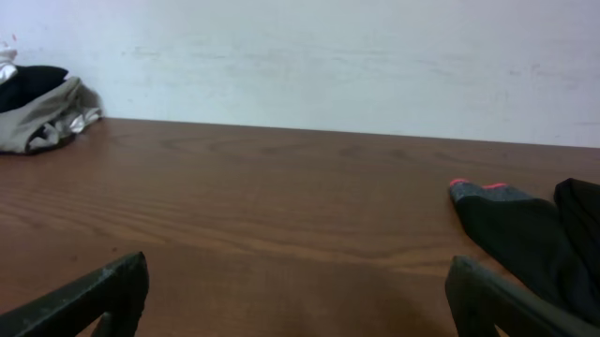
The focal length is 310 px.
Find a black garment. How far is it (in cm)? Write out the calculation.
Location: (36, 79)
Edge pixels: (19, 66), (36, 96)
Apparent span = √((36 − 19)² + (96 − 66)²) = 34 px
Actual span ≈ 5.9 cm
Depth = focal length × actual span / apparent span = 310 × 5.9 / 34 = 53.8 cm
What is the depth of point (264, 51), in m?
0.563
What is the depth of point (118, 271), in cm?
8.1
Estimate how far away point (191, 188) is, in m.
0.442
